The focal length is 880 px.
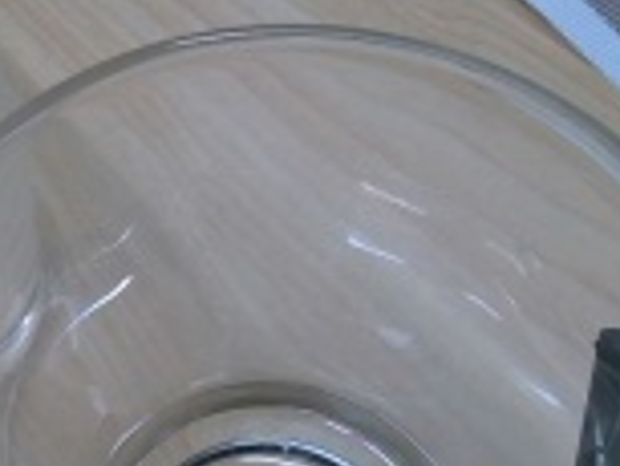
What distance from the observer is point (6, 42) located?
235 mm

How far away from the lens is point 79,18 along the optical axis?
24.2 centimetres

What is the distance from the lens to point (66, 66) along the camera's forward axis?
0.232 metres

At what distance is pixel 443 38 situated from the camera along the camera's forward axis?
253 millimetres

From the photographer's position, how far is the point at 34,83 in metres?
0.228

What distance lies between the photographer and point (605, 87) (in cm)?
25.1

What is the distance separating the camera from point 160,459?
156 mm
